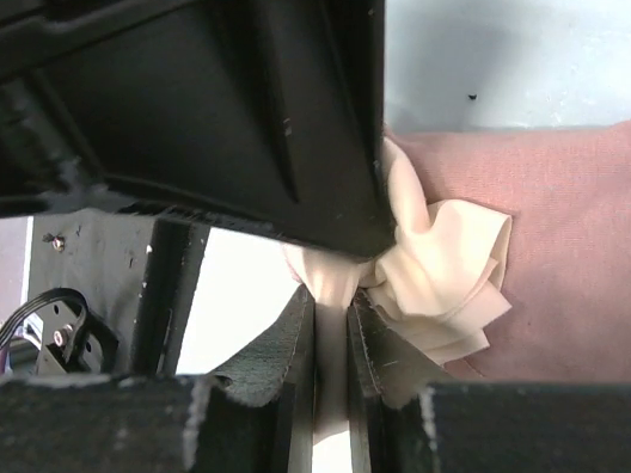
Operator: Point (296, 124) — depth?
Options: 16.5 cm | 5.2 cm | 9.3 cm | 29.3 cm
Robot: 9.3 cm
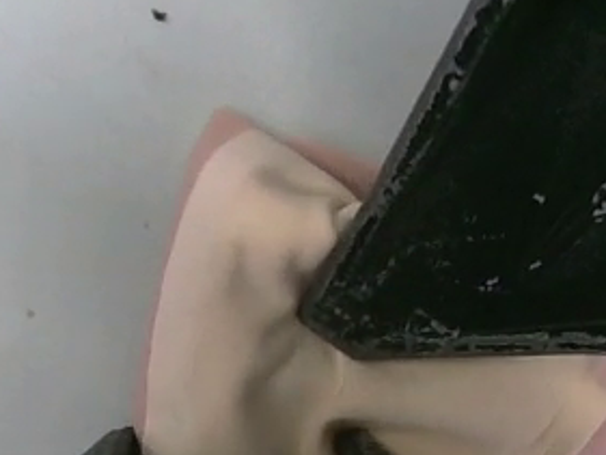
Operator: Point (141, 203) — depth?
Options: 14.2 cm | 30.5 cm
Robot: 14.2 cm
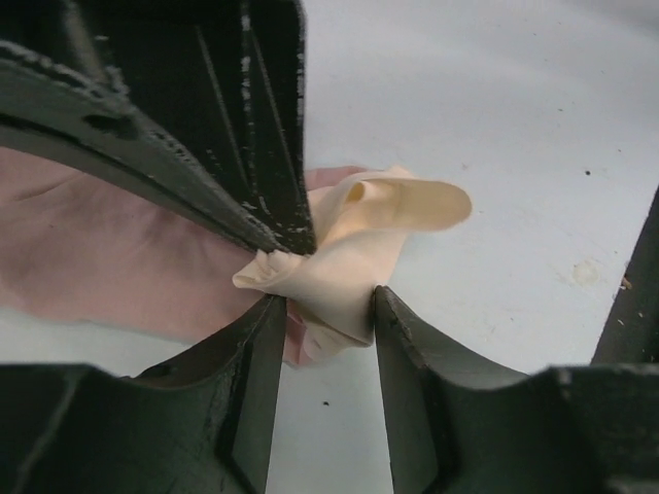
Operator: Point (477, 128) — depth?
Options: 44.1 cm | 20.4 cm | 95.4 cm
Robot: 20.4 cm
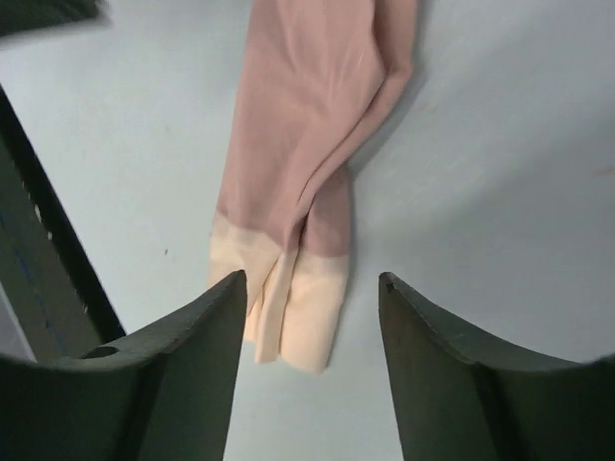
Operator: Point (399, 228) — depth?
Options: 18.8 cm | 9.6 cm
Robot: 18.8 cm
